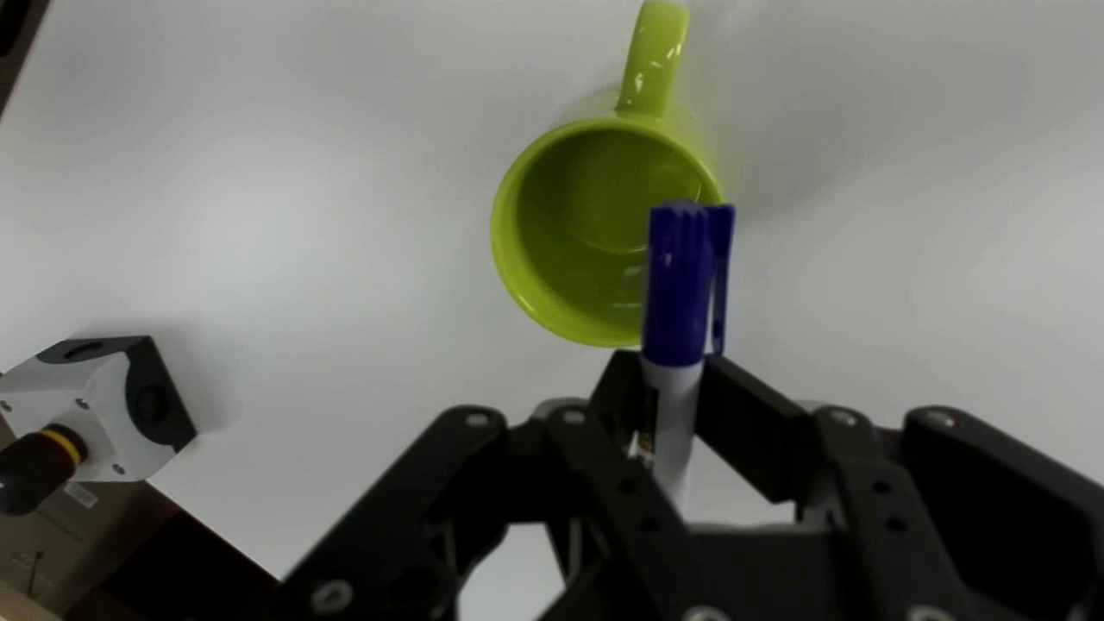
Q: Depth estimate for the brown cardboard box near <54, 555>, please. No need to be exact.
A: 154 centimetres.
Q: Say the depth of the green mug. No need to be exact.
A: 32 centimetres.
